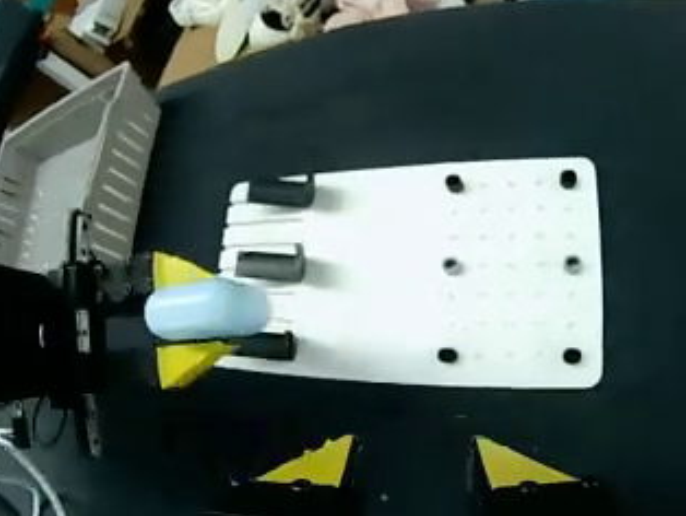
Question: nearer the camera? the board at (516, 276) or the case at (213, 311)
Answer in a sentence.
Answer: Between the board at (516, 276) and the case at (213, 311), the one more in the foreground is the case.

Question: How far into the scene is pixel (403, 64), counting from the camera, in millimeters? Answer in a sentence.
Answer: The z-distance from the camera to pixel (403, 64) is 379 millimeters.

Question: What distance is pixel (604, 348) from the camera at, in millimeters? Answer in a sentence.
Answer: Measured from the camera, pixel (604, 348) is 257 millimeters away.

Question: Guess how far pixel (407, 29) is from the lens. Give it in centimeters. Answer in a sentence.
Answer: The z-distance from the camera to pixel (407, 29) is 39.0 centimeters.

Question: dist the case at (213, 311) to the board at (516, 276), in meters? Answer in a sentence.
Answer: The distance of the case at (213, 311) from the board at (516, 276) is about 0.197 meters.

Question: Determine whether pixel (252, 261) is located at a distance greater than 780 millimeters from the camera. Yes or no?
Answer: No.

